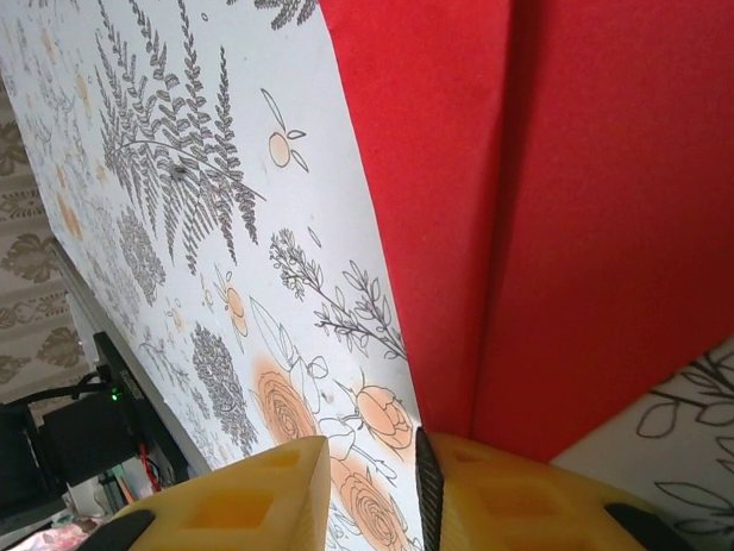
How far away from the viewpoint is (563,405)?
2.67 inches

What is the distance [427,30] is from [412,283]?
41mm

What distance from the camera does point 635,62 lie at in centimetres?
4.8

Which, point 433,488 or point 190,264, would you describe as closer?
point 433,488

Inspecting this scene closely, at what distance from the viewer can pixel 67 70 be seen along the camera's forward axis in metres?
0.241

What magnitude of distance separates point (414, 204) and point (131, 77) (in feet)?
0.471

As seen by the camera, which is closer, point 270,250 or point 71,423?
point 270,250

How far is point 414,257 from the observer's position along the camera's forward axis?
82 millimetres

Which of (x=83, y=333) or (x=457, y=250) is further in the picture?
(x=83, y=333)

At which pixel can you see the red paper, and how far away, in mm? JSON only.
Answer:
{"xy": [559, 207], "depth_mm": 59}

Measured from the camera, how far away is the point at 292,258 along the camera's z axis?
0.117m

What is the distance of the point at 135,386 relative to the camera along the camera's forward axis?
39.0 cm

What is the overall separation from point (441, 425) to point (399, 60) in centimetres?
6.5

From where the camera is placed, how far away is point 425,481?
0.272 feet

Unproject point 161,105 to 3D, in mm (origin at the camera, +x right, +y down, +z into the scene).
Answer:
(-68, -57, 154)

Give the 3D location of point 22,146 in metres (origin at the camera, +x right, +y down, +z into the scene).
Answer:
(-0.398, -0.148, 0.535)

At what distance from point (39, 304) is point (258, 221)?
0.635 metres

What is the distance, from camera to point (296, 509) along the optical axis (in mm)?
62
